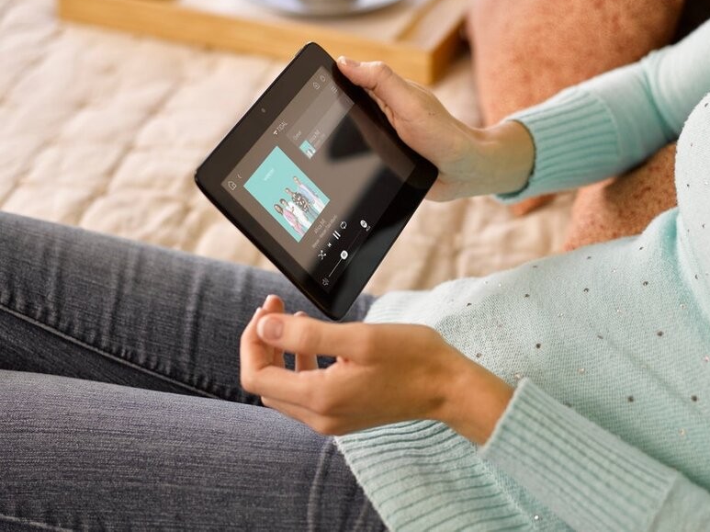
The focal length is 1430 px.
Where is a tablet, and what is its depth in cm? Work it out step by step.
Location: (317, 181)
Opposite edges: (284, 71), (350, 305)
Span in the image = sqrt((350 - 284)**2 + (305 - 71)**2) = 243 px
True span ~ 17.5 cm
Distance from the camera = focal length * true span / span in the image = 1430 * 17.5 / 243 = 103.0 cm
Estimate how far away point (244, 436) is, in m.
0.998
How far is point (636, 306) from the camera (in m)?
1.021
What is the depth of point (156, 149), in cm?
146.4
